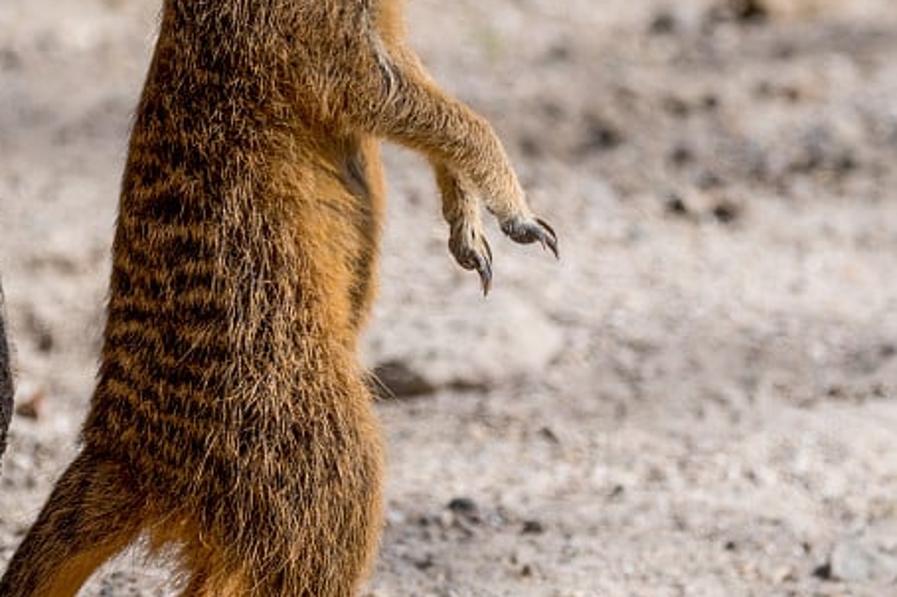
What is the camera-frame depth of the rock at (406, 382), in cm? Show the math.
Edge pixels: (367, 383), (434, 383)
Actual size across the line of sight ≈ 11.7 cm
Apparent size = 434 - 367 = 67 px
Focal length ≈ 4370 px
Distance = focal length * actual size / apparent size = 4370 * 11.7 / 67 = 763.1 cm
